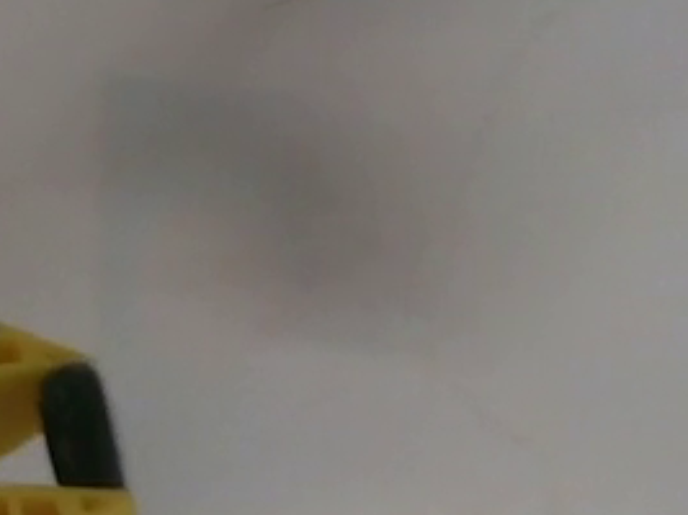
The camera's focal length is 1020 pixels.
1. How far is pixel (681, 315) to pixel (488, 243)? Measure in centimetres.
roughly 7.4 centimetres
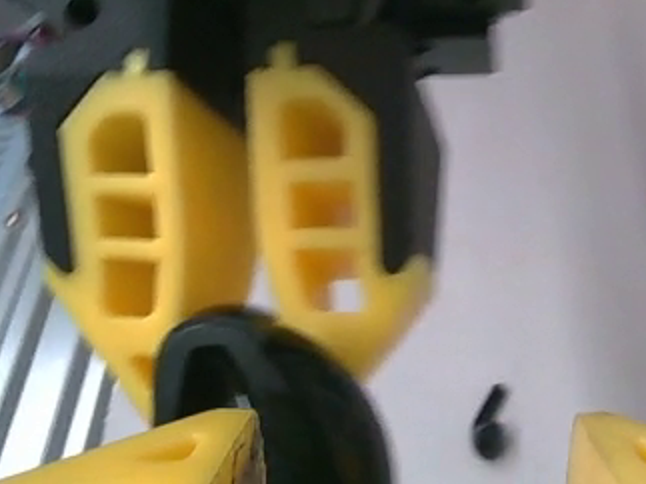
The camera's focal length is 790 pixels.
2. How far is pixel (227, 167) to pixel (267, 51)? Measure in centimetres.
roughly 2.7 centimetres
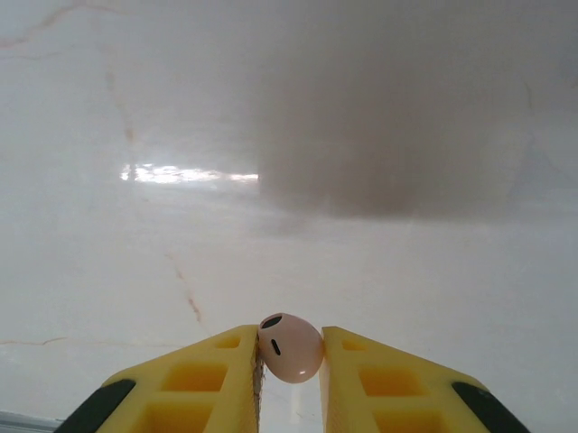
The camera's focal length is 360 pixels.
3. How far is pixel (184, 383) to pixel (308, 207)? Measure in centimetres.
roughly 6.4 centimetres
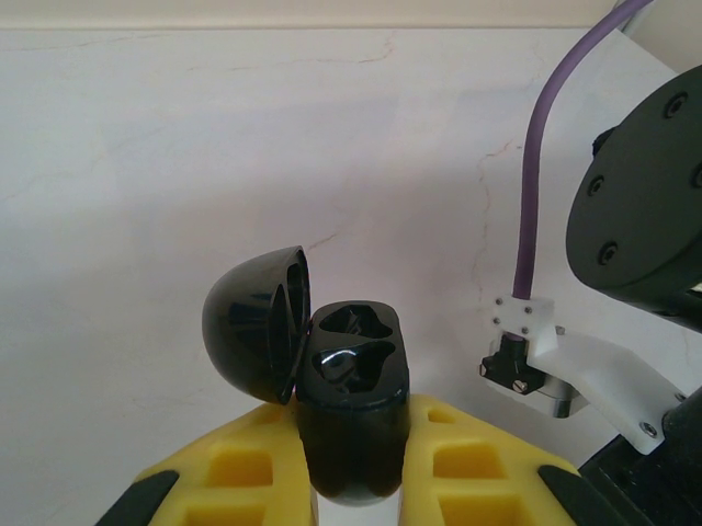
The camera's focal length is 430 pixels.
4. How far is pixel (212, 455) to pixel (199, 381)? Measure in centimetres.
roughly 16.9 centimetres
